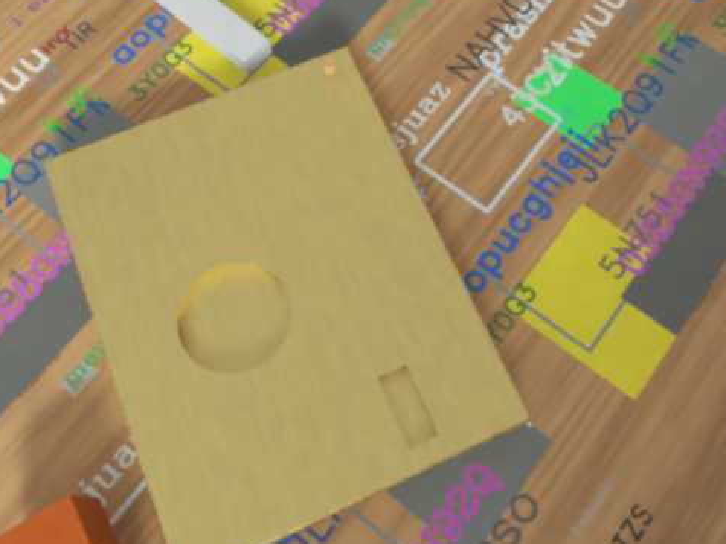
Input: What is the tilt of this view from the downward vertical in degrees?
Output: 17°.
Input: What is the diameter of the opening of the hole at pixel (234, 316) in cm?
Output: 4 cm.
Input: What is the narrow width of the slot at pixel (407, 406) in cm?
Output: 1 cm.
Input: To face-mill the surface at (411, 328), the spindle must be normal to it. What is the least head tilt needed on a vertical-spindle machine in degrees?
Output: 0°.
